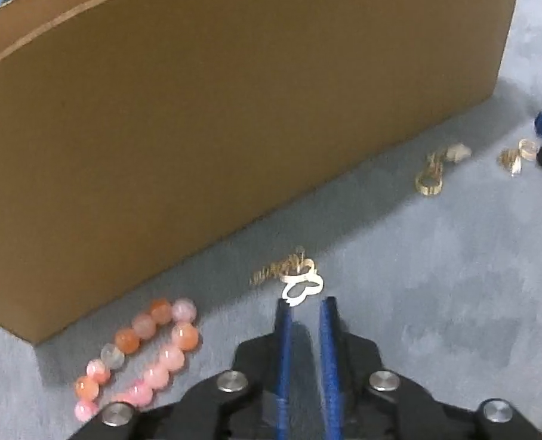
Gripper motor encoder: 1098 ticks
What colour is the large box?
The large box is brown.

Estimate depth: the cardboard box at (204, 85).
around 0.102 meters

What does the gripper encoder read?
1098 ticks

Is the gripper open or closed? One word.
Open

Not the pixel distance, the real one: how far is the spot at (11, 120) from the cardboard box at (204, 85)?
around 0.057 meters

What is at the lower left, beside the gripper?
A beaded bracelet

